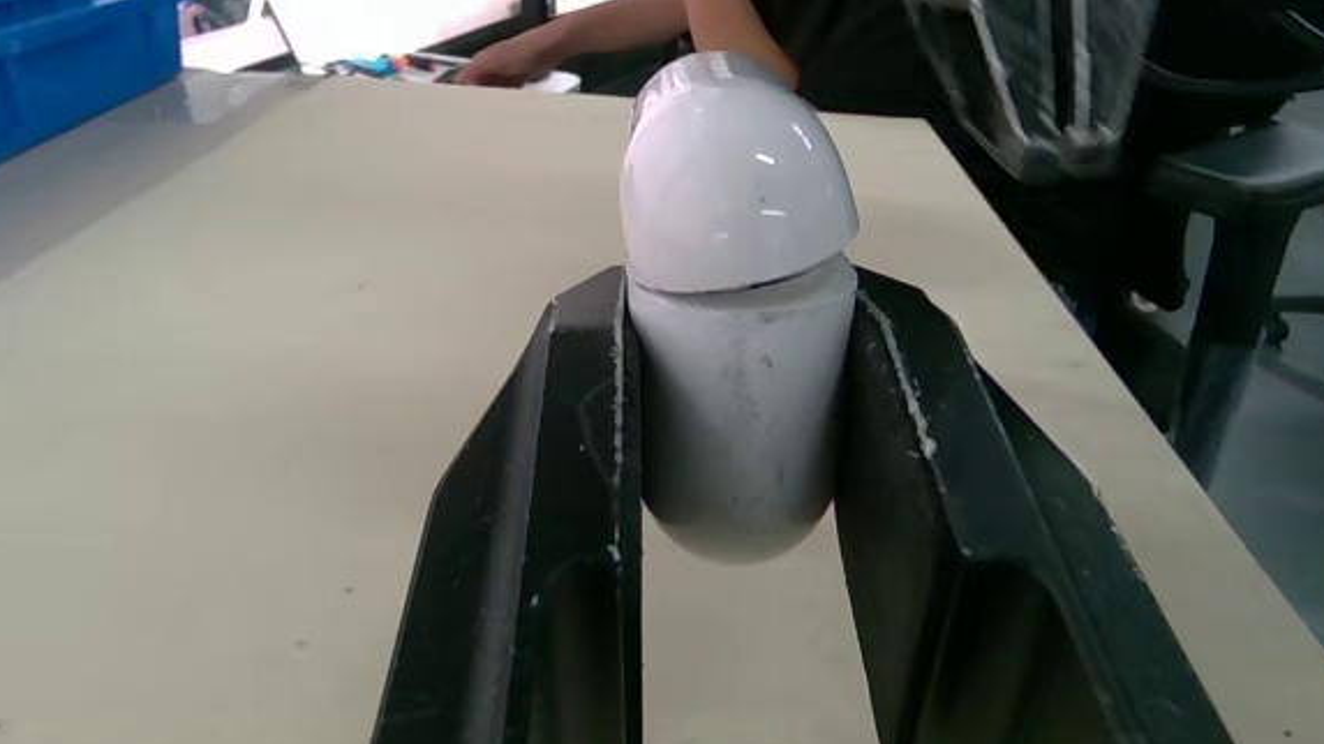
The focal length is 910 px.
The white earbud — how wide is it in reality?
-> 19 millimeters
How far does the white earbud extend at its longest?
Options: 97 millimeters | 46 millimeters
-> 46 millimeters
